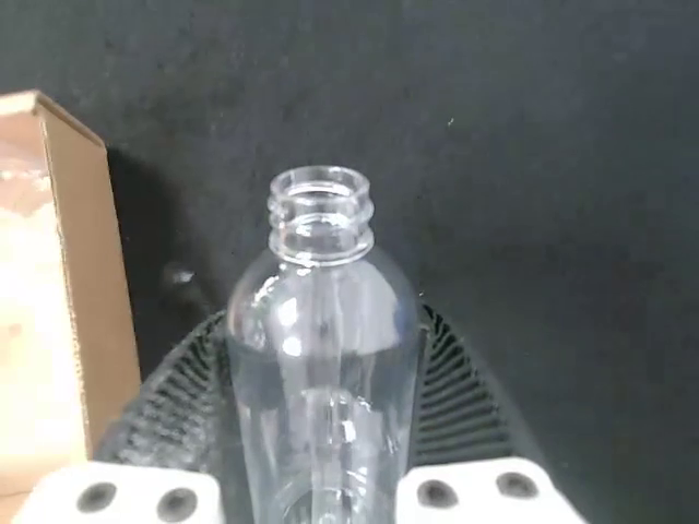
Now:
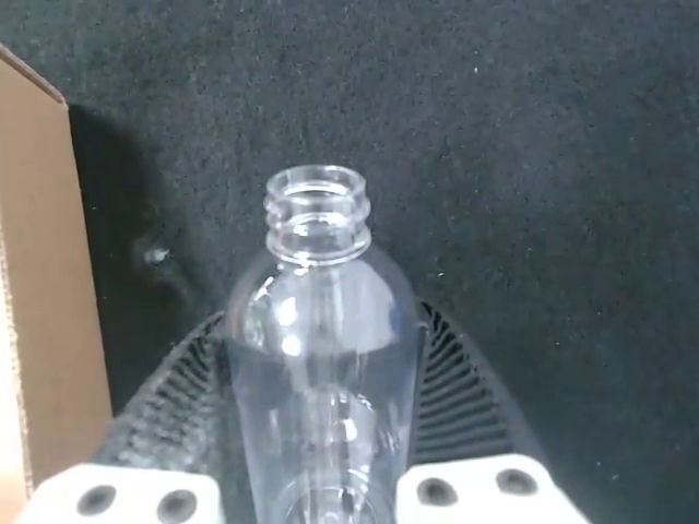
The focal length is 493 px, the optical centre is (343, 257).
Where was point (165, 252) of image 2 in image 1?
[191, 274]
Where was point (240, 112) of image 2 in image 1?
[254, 154]
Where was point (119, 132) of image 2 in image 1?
[150, 172]
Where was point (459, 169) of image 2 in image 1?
[443, 201]
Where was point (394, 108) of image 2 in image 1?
[386, 149]
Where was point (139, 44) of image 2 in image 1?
[166, 96]
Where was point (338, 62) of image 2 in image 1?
[337, 110]
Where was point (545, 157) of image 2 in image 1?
[517, 190]
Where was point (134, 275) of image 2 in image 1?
[164, 296]
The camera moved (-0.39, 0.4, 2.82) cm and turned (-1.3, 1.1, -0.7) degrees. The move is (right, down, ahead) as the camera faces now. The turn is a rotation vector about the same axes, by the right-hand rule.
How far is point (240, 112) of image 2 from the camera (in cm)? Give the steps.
Match in image 1: (254, 154)
Lens distortion: small
Corrected for the turn = (254, 154) rotated by (1.3, -1.1, 0.7) degrees = (245, 141)
Shift in y = 141 - 112 = 29 px
Pixels from centre = 141 - 257 = -116 px
Depth = (focal length * move down - pixels from centre * move ahead) / shift = (493 * 0.4 - (-116) * 2.82) / 29 = (197.2 - (-327.12)) / 29 = 524.32 / 29 = 18.1 cm
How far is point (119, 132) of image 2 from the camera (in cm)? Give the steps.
Match in image 1: (150, 172)
Lens distortion: small
Corrected for the turn = (150, 172) rotated by (1.3, -1.1, 0.7) degrees = (139, 157)
Shift in y = 157 - 132 = 25 px
Pixels from centre = 157 - 257 = -100 px
Depth = (focal length * move down - pixels from centre * move ahead) / shift = (493 * 0.4 - (-100) * 2.82) / 25 = (197.2 - (-282)) / 25 = 479.2 / 25 = 19.2 cm
